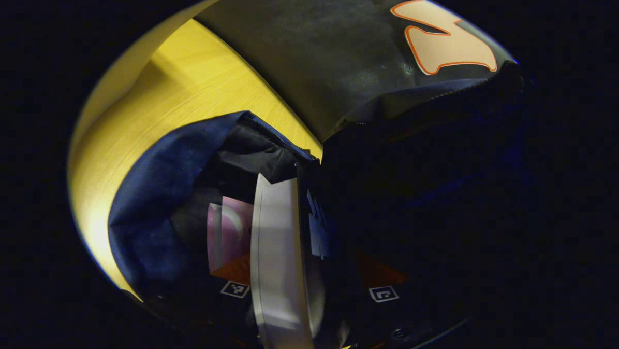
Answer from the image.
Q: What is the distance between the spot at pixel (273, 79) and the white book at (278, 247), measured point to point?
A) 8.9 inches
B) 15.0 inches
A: B
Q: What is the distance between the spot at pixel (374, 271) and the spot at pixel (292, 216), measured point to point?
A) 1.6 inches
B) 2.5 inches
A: B
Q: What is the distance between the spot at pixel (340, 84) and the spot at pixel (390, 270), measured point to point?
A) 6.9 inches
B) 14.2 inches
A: B
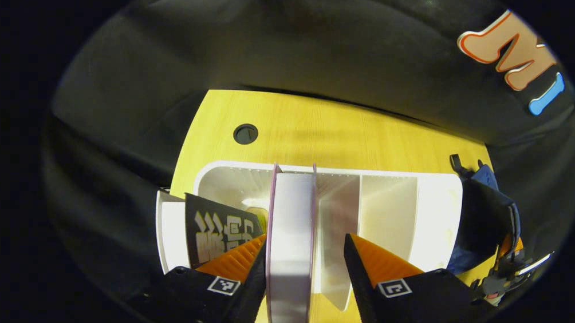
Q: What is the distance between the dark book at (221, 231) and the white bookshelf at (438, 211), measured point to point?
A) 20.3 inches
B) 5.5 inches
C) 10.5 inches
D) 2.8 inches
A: C
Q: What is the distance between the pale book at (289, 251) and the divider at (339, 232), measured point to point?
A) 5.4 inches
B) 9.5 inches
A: A
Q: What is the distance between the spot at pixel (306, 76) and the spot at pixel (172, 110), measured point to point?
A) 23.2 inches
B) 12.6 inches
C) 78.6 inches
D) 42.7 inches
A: B
